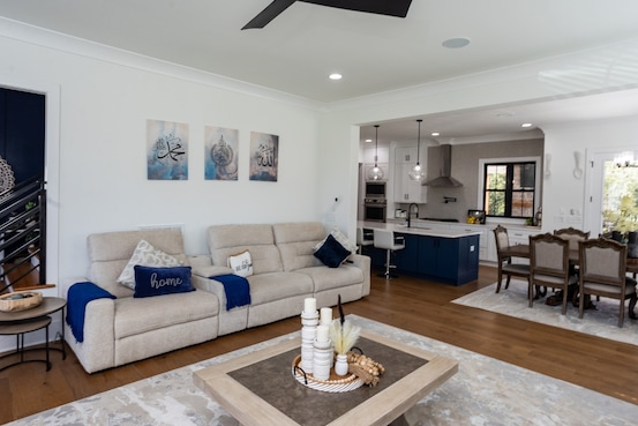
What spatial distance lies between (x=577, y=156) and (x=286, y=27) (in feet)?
19.8

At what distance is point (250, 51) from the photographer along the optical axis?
365 cm

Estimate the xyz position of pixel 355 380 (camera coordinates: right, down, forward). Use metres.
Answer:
(0.20, 0.91, 2.08)

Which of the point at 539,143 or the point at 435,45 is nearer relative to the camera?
the point at 435,45

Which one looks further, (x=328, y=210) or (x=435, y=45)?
(x=328, y=210)

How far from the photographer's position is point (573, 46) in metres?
3.40

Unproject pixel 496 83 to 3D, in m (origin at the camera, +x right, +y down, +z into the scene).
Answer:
(1.92, -1.40, 4.07)

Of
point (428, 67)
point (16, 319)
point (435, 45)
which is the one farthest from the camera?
point (428, 67)

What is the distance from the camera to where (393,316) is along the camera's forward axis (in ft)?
14.8

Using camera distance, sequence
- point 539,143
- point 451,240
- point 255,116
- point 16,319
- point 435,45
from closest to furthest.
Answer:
point 16,319 → point 435,45 → point 255,116 → point 451,240 → point 539,143

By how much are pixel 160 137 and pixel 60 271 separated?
165 cm

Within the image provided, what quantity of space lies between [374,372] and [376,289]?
12.3 feet

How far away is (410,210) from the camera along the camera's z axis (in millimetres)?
9035

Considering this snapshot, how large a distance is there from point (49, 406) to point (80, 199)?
1.86 metres

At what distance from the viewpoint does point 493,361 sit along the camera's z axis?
3359 mm

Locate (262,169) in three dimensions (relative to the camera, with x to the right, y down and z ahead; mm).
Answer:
(-784, -610, 5198)

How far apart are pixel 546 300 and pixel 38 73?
633 centimetres

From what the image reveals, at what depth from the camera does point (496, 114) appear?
592 centimetres

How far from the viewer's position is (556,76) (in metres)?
3.67

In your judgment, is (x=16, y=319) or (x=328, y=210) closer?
(x=16, y=319)

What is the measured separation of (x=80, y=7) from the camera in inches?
110

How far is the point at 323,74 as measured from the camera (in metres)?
4.35

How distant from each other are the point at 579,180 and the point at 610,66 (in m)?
3.91
